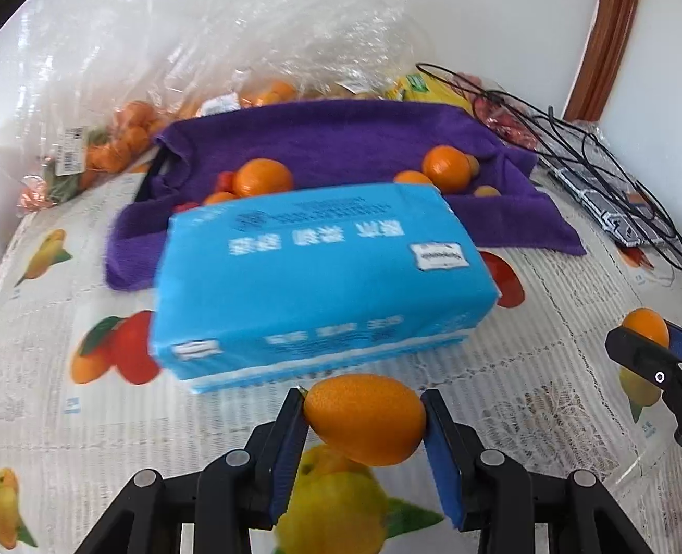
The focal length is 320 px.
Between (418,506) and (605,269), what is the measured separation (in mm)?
273

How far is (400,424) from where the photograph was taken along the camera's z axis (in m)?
0.091

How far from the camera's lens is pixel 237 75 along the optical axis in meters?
0.305

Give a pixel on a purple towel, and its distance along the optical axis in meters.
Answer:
[347,136], 0.334 meters

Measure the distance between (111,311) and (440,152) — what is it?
28.3 cm

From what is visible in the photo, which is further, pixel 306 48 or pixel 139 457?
pixel 306 48

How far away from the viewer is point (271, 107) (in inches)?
12.57

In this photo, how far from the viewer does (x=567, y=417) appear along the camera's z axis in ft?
0.477

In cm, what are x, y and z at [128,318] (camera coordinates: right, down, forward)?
(-14.4, 2.3, 18.2)

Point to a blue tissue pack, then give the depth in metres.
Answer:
[316,282], 0.129 metres

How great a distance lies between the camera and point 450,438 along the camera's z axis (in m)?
0.075

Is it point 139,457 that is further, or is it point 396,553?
point 139,457

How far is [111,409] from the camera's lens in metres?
0.142

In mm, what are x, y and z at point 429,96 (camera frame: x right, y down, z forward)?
(109, -239, 360)

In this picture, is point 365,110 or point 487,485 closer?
point 487,485

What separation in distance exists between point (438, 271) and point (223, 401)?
0.126 m

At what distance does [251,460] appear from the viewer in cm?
6.9

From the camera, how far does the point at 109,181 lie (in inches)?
11.56

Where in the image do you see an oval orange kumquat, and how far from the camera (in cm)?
(366, 417), 9.1 cm

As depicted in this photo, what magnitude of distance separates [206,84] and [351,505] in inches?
16.47
